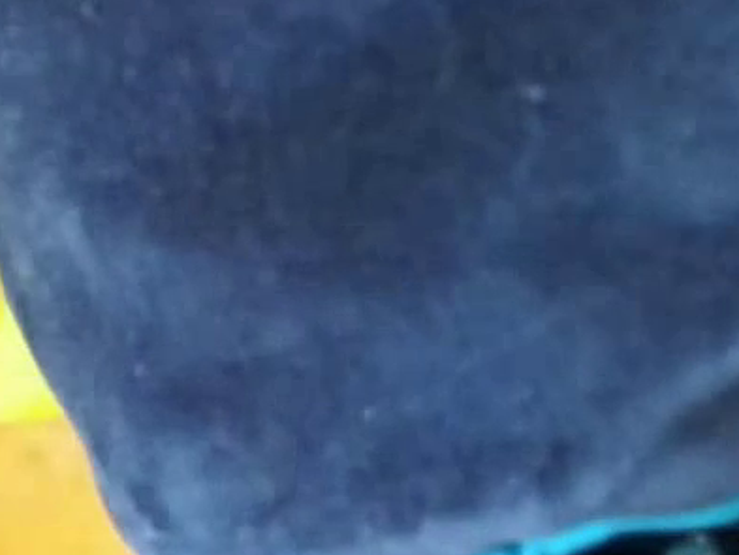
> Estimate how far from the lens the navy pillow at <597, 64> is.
Looking through the camera, the navy pillow at <597, 64> is about 0.113 m away.
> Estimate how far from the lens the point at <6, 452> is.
Looking through the camera, the point at <6, 452> is about 0.293 m away.
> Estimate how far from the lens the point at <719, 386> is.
Looking through the camera, the point at <719, 386> is about 0.112 m away.
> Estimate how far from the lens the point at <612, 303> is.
Looking through the camera, the point at <612, 303> is about 0.115 m away.
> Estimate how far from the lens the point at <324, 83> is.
Looking through the camera, the point at <324, 83> is about 0.119 m away.
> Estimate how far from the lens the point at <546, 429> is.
Looking through the camera, the point at <546, 429> is about 0.117 m away.
